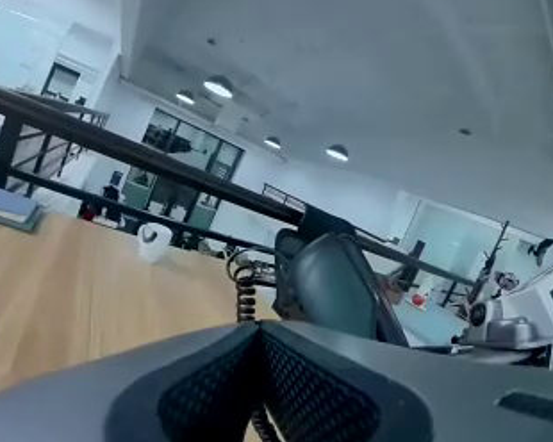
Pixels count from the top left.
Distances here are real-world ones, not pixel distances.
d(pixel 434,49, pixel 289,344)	357 cm
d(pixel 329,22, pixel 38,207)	338 cm
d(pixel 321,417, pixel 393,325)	11 cm
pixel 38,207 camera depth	56 cm
